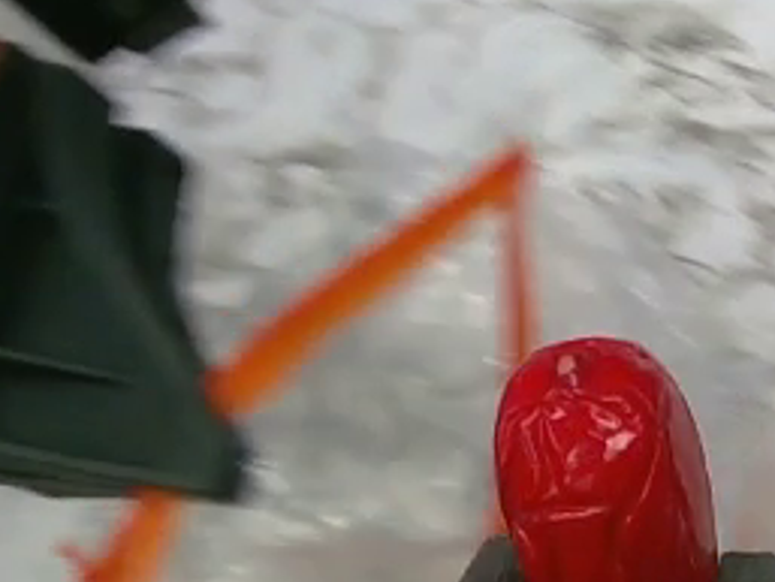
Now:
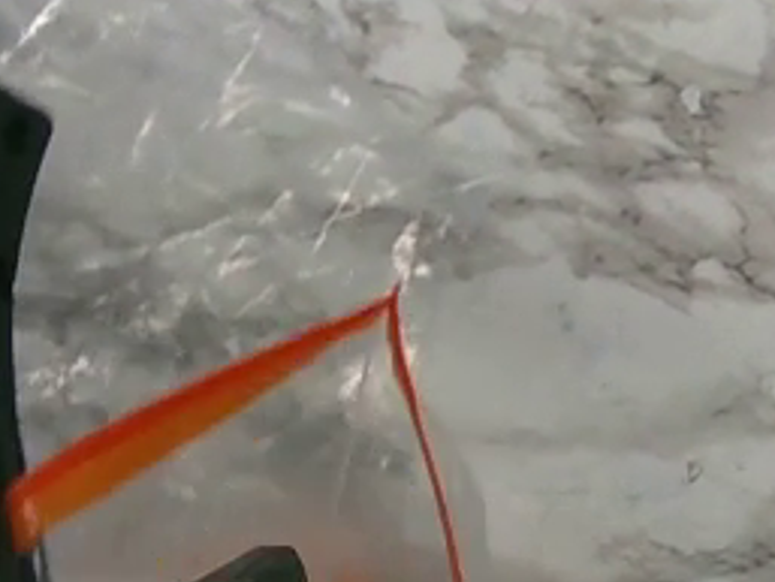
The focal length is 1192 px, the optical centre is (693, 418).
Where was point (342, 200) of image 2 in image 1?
hidden
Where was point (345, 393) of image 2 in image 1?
hidden
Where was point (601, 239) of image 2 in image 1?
out of view
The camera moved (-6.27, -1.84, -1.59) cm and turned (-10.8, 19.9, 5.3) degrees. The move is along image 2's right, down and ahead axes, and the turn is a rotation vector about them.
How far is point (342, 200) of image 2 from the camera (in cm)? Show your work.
In image 1: hidden, so can't triangulate
Depth by eye ≈ 47.0 cm
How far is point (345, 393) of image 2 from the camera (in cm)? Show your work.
In image 1: hidden, so can't triangulate
Depth by eye ≈ 45.2 cm
